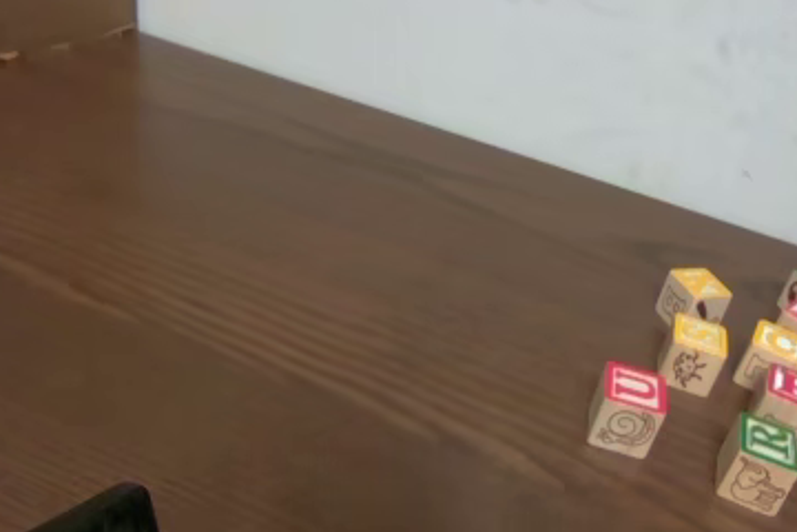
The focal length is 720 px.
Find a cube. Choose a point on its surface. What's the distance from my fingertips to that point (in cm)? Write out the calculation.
Where the fingertips would meet: at (492, 528), depth ≈ 9.5 cm
Cube: at (756, 462), depth ≈ 32.2 cm
Forward = object depth − fingertip depth = 32.2 − 9.5 = 22.7 cm
Right of the fingertips ≈ 11.6 cm
Down from the fingertips ≈ 5.1 cm
Straight-line distance = √(forward² + right² + down²) = √(22.7² + 11.6² + 5.1²) = 26.0 cm
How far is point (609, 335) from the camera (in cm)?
42.8
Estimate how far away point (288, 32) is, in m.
0.650
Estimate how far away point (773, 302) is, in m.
0.507
